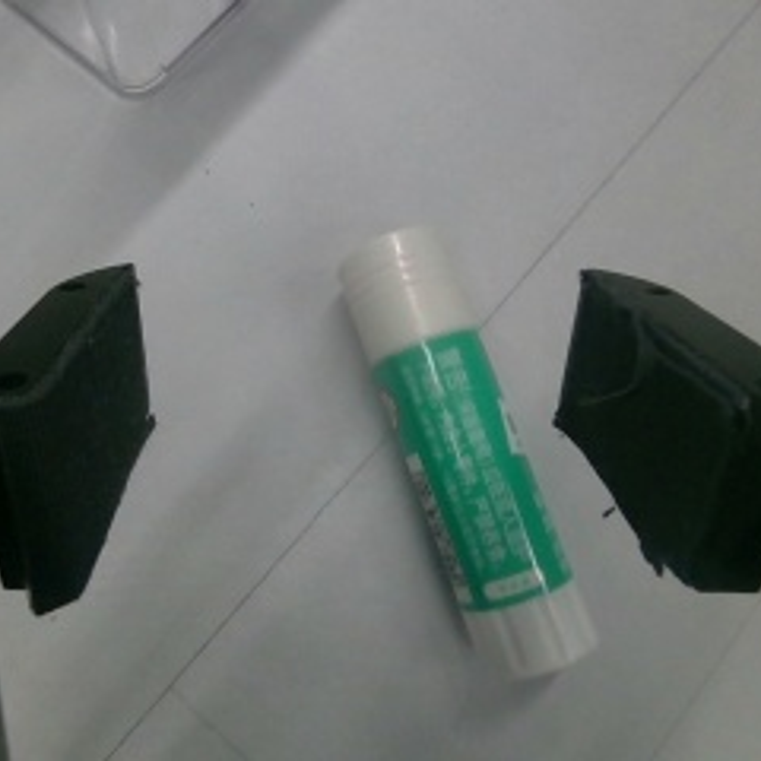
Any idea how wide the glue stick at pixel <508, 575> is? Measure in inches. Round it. Probably around 1in.
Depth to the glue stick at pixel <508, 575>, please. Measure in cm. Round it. Approximately 14cm.
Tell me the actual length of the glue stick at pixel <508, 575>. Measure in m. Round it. Approximately 0.09m.
